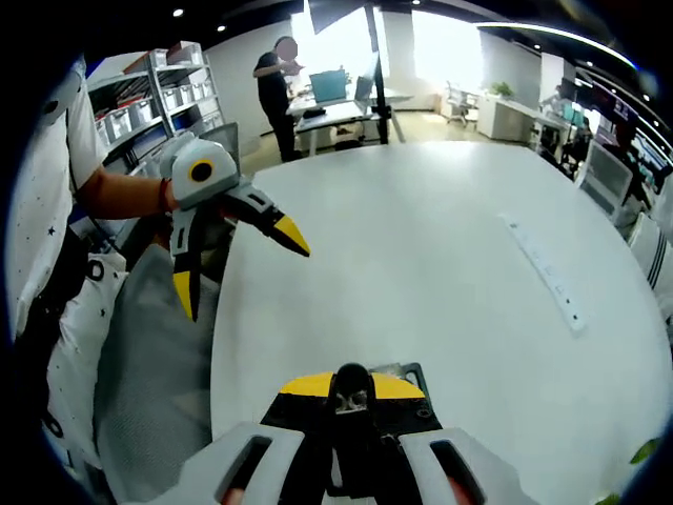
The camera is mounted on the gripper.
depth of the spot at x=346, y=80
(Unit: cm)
154.8 centimeters

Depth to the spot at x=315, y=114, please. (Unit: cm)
73.0 centimeters

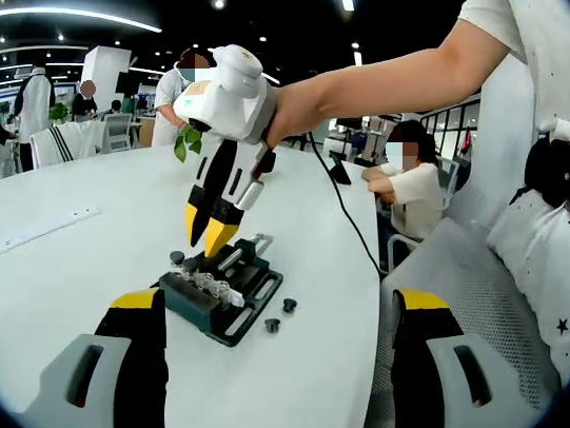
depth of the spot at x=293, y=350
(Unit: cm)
22.4 centimeters

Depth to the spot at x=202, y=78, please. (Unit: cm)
15.2 centimeters

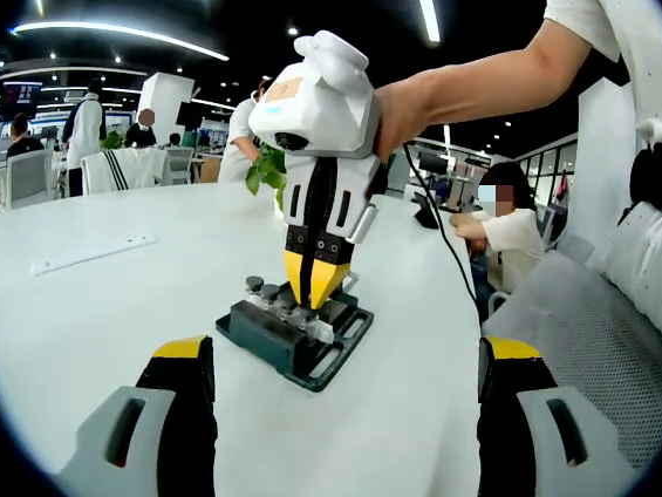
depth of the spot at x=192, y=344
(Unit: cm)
9.1 centimeters

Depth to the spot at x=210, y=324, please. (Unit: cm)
25.2 centimeters

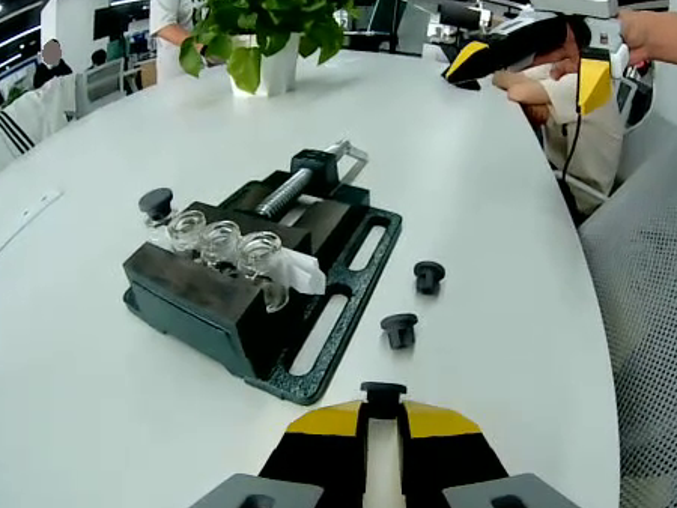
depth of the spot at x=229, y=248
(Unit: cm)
13.2 centimeters

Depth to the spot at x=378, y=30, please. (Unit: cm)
150.7 centimeters

